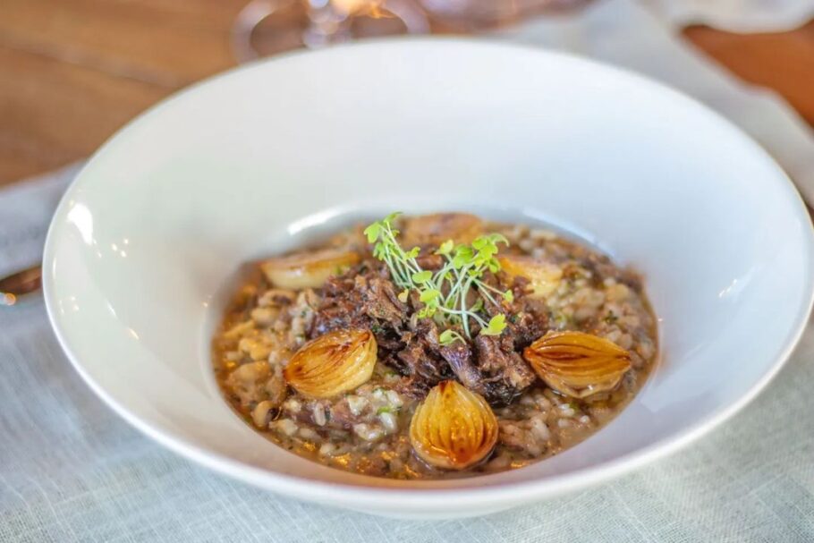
Q1. depth of the golden browned onion at (578, 362)
No need to be exact. Don't use digits.
A1. Forty-four centimetres.

Q2. Along whichever side is longest, how long is the golden browned onion at (578, 362)? No need to be exact. Don't use digits.
A2. Three centimetres.

Q3. Looking at the picture, what's the actual width of the golden browned onion at (578, 362)? No need to be exact. Don't use digits.
A3. Two centimetres.

